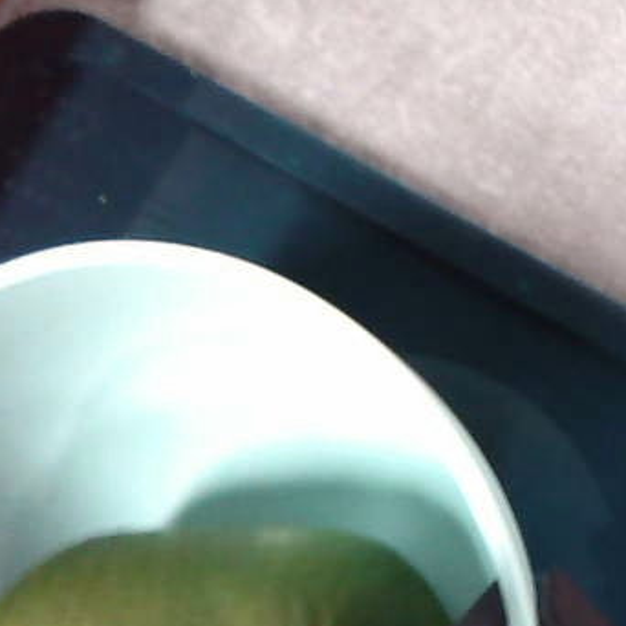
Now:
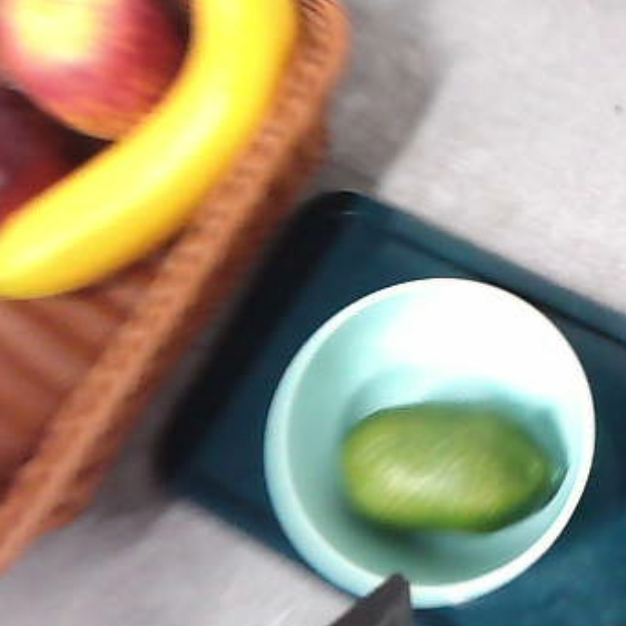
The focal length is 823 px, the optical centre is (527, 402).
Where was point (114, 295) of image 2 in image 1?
out of view
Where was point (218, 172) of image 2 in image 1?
out of view
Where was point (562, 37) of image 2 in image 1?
out of view
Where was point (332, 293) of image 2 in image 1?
[49, 230]
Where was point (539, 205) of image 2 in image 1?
[465, 49]
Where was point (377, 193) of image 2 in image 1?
[141, 15]
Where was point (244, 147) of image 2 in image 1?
out of view
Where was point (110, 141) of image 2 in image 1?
out of view
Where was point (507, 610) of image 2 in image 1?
out of view
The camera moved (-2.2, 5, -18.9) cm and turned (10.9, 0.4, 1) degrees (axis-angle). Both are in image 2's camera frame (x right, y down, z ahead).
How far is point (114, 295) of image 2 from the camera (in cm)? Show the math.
Same point in image 1: out of view, so can't triangulate
Depth by eye ≈ 39.1 cm
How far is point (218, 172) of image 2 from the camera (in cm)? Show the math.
Same point in image 1: out of view, so can't triangulate
Depth by eye ≈ 35.7 cm
